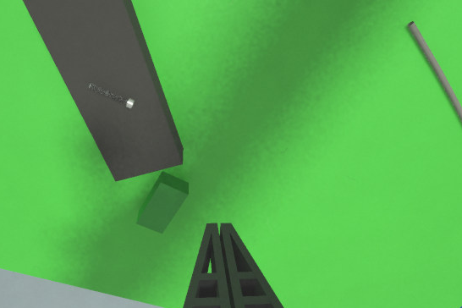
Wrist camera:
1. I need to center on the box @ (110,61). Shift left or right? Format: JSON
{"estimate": "left"}
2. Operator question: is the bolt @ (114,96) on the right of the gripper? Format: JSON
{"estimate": false}
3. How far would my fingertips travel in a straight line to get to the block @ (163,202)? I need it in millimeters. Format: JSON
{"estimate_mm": 177}
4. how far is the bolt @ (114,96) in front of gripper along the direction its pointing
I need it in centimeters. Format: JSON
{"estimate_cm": 13.2}
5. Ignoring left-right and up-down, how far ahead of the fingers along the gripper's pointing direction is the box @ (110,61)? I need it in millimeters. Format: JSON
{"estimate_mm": 137}
